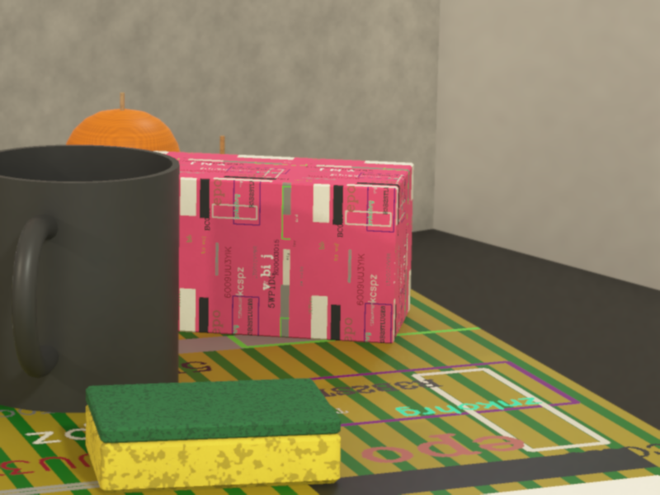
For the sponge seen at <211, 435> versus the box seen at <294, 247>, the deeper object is the box.
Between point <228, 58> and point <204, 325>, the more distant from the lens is point <228, 58>.
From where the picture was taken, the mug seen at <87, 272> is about 968 mm away.
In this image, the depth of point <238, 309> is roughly 1105 mm.
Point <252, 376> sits 1039 mm from the camera.
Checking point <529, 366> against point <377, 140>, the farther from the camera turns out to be point <377, 140>.
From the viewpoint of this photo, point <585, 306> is 4583 mm away.
